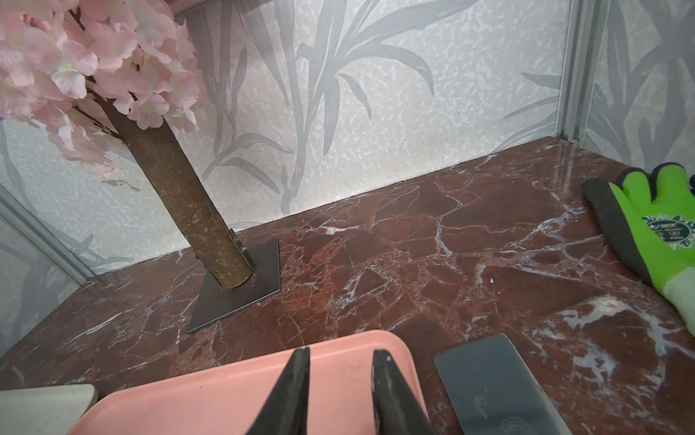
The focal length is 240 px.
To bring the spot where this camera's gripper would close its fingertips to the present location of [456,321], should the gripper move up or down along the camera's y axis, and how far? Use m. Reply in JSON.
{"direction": "down", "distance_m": 0.045}

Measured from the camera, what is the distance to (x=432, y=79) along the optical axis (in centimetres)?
45.6

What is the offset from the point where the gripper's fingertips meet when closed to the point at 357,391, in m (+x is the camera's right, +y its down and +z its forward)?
(0.005, -0.005, -0.025)

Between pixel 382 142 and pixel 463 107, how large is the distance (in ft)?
0.550

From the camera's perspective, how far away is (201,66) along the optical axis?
17.54 inches

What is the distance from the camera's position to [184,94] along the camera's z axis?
284mm

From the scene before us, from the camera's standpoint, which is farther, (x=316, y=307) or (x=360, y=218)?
(x=360, y=218)

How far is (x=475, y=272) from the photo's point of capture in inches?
11.06

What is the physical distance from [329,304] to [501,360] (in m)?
0.184

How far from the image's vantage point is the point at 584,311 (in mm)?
215

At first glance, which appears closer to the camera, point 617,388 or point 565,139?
point 617,388

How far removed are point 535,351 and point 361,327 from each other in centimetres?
15.6

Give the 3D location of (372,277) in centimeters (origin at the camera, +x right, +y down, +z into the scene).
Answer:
(4.3, 7.2, 32.4)

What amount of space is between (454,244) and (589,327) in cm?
14.3

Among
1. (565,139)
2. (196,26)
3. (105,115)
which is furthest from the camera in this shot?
(565,139)

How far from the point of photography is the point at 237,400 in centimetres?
24.7

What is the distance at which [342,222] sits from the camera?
0.455 metres

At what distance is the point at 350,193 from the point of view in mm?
561

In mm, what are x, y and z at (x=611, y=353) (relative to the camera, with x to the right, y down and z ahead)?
(208, 96, 187)

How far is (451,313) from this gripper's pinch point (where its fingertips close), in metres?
0.198

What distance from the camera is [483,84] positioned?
45.9cm

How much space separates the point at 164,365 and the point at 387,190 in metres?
0.434

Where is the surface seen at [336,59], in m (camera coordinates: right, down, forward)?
(-0.005, -0.269, 0.441)

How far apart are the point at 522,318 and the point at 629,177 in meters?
0.228

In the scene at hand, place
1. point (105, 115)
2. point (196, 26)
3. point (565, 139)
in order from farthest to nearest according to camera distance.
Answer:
point (565, 139)
point (196, 26)
point (105, 115)

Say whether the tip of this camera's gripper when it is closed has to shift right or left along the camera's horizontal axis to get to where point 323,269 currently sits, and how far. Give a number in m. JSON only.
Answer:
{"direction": "left", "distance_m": 0.024}
